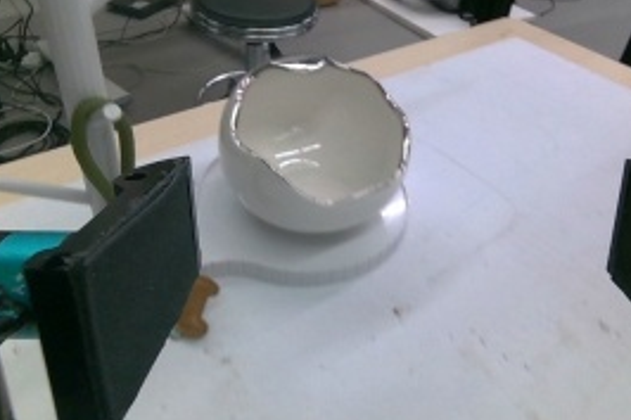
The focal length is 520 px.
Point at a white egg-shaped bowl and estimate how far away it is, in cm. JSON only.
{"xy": [314, 153], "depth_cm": 40.6}
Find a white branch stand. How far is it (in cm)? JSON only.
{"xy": [62, 17], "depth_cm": 22.1}
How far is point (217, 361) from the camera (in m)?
0.307
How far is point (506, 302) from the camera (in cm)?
36.4
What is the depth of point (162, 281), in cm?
8.0
